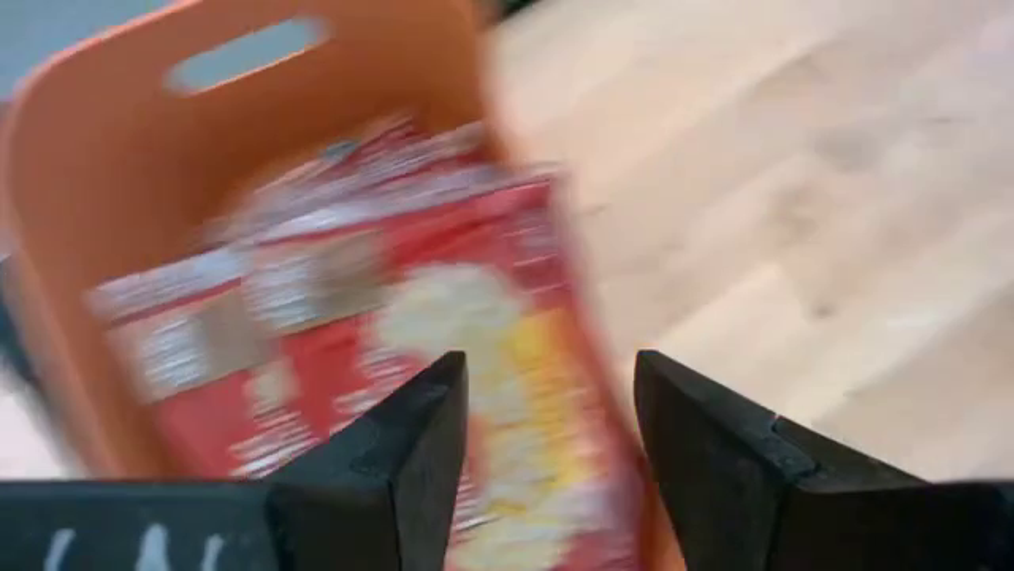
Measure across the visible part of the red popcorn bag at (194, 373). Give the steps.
True span ≈ 4.7 cm
Edge pixels: (144, 399), (267, 337)
Apparent span = √((267 − 144)² + (399 − 337)²) = 138 px
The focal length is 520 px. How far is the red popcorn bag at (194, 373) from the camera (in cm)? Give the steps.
Depth = focal length × true span / apparent span = 520 × 4.7 / 138 = 17.7 cm
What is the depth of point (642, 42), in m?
0.31
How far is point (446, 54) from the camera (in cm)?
22.6
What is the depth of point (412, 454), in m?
0.06
